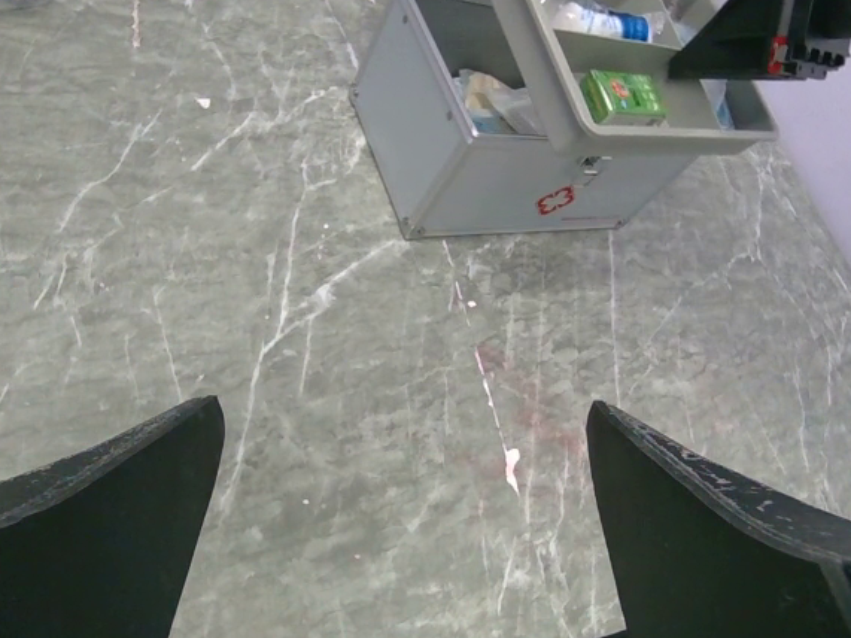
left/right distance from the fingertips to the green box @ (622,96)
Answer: It's 12.9 centimetres to the right.
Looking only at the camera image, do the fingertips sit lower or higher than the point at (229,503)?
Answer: In the camera image, the fingertips appear higher than the point at (229,503).
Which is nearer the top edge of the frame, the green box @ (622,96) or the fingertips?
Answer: The green box @ (622,96) is closer to the top edge than the fingertips.
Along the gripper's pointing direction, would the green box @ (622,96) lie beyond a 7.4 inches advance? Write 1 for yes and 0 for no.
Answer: 1
